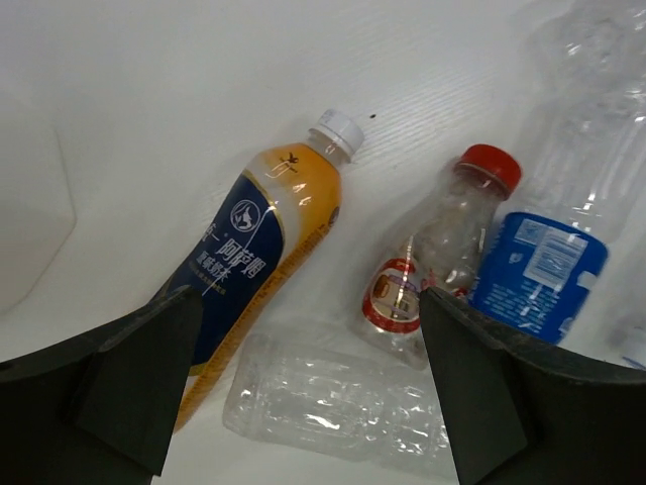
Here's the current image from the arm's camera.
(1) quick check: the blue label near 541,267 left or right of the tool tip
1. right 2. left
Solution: 1
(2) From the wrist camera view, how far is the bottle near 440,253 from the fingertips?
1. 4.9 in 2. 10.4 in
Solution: 1
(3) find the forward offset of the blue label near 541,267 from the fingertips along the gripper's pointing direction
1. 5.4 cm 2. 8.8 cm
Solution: 1
